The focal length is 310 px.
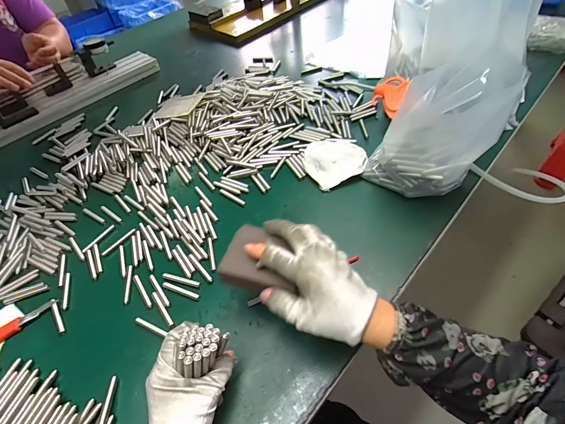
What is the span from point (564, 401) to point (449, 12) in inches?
19.97

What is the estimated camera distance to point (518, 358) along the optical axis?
28.0 centimetres

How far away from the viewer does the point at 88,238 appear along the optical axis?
49.5 centimetres

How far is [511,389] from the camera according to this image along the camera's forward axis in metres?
0.265

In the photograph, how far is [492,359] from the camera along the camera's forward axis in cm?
27.4

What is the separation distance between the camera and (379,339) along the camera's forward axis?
283mm

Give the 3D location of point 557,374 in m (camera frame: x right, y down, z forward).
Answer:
(0.233, 0.138, 0.260)

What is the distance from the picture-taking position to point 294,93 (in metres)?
0.706

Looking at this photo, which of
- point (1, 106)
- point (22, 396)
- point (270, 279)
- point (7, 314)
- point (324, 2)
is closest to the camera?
point (270, 279)

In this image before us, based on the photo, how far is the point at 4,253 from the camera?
0.485 metres

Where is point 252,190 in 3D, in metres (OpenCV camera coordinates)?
(-0.051, -0.038, 0.529)

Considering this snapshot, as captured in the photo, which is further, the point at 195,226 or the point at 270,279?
the point at 195,226

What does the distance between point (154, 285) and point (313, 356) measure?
233 mm

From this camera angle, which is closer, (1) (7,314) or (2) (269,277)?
(2) (269,277)

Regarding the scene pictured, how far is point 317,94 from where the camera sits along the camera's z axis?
71.1 centimetres

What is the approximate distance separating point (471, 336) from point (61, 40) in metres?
1.387

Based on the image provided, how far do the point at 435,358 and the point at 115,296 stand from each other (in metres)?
0.393

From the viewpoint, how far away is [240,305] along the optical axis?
395mm

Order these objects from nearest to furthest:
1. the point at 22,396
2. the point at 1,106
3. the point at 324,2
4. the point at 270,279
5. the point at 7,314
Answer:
1. the point at 270,279
2. the point at 22,396
3. the point at 7,314
4. the point at 1,106
5. the point at 324,2

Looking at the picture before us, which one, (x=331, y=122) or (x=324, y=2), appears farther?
(x=324, y=2)

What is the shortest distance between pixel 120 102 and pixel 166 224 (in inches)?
18.69

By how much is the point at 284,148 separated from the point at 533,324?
100.2 cm

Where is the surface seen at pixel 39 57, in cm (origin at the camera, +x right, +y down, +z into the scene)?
(-63.4, -40.3, 80.2)
